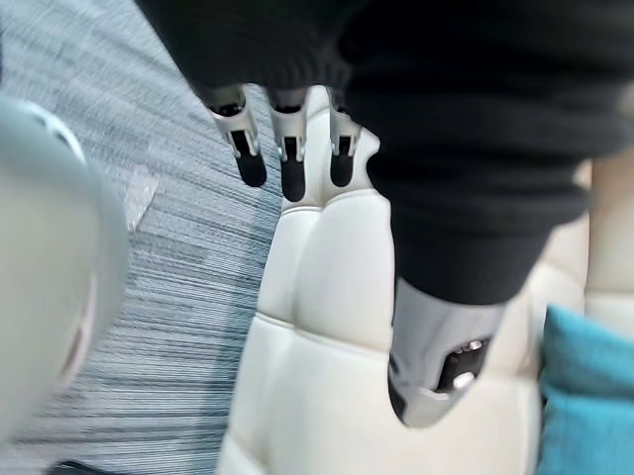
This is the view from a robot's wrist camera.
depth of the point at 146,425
0.535 m
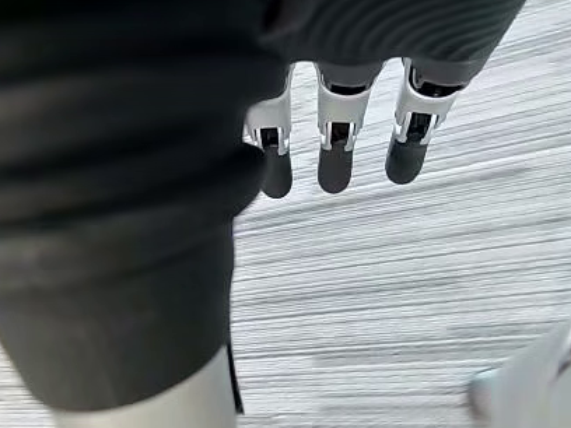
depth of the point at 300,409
0.571 m
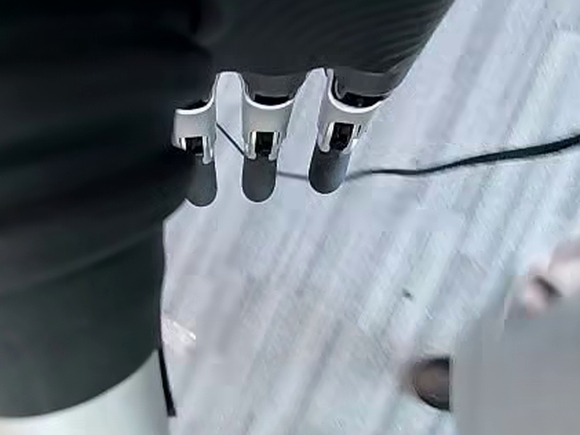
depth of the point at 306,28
0.073 m
